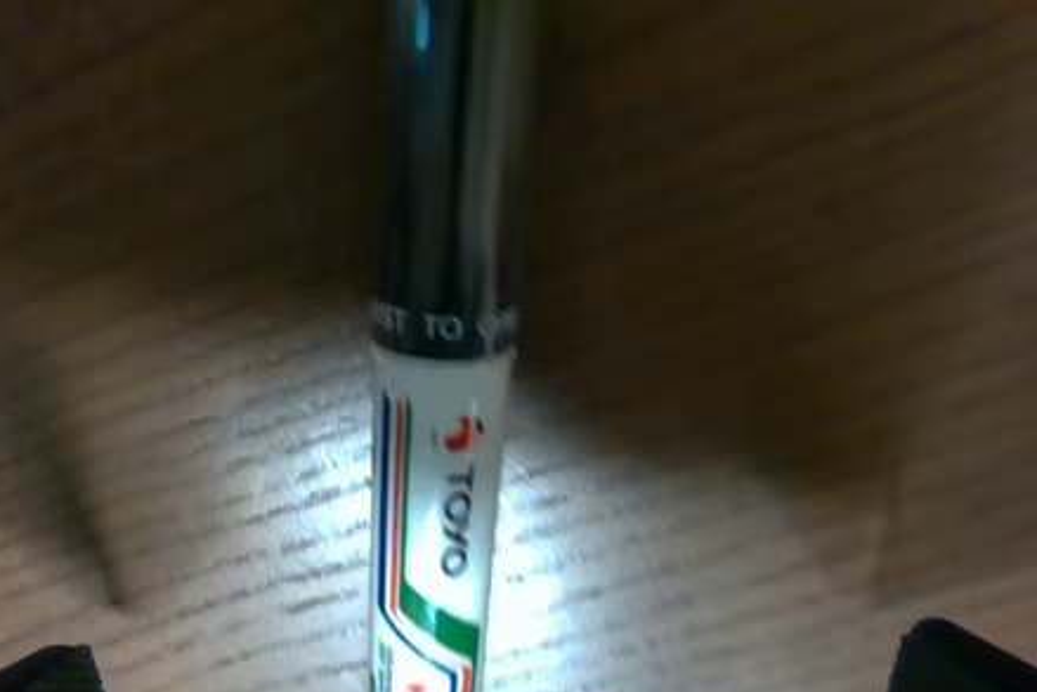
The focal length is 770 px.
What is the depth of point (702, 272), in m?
0.087
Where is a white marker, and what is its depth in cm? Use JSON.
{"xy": [442, 310], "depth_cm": 7.5}
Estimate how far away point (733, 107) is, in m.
0.080
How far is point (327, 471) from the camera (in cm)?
9.9
